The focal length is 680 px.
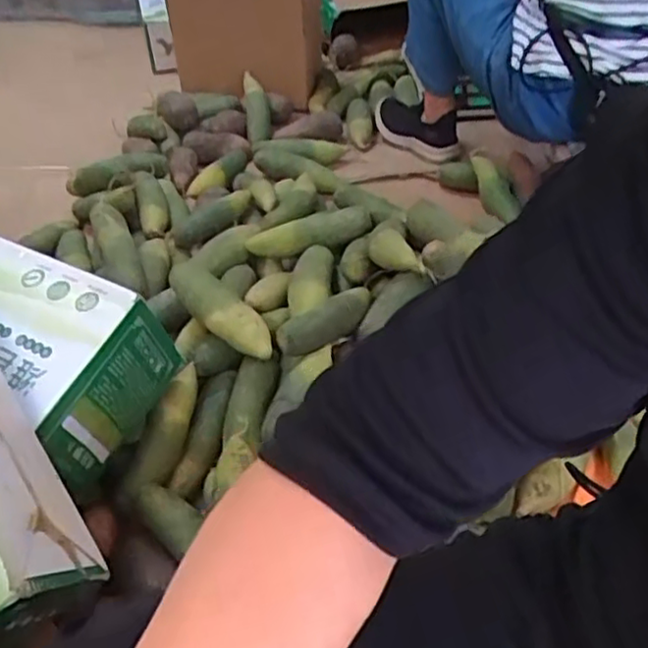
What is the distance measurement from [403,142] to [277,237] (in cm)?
56.5

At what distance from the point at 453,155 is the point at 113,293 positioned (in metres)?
0.952

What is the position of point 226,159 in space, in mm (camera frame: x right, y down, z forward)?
(-212, -357, 1481)

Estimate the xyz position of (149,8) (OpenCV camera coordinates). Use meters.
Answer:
(-0.514, -0.930, 2.012)

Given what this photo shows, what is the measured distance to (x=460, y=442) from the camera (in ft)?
0.844

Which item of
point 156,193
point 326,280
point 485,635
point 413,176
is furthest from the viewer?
point 413,176

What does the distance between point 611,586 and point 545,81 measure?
97.3cm

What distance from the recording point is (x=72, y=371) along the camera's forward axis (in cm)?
72.5

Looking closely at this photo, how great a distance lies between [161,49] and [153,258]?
1.145m

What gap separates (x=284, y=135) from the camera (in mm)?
1581

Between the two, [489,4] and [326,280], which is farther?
[489,4]

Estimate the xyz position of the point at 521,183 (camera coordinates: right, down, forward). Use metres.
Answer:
(0.367, -0.261, 1.267)

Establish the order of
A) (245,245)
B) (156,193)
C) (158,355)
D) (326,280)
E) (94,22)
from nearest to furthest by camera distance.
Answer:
(158,355)
(326,280)
(245,245)
(156,193)
(94,22)

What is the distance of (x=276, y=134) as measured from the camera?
160.1 cm

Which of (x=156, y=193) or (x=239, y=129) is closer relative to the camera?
(x=156, y=193)

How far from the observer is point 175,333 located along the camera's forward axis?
1009 millimetres

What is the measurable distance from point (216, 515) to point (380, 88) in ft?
5.501

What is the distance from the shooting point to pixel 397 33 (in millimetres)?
1957

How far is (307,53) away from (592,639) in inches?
70.12

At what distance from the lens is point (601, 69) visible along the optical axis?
105.0 cm

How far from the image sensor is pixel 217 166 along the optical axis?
1474mm

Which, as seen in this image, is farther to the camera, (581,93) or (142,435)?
(581,93)

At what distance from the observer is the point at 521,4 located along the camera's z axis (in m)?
1.135
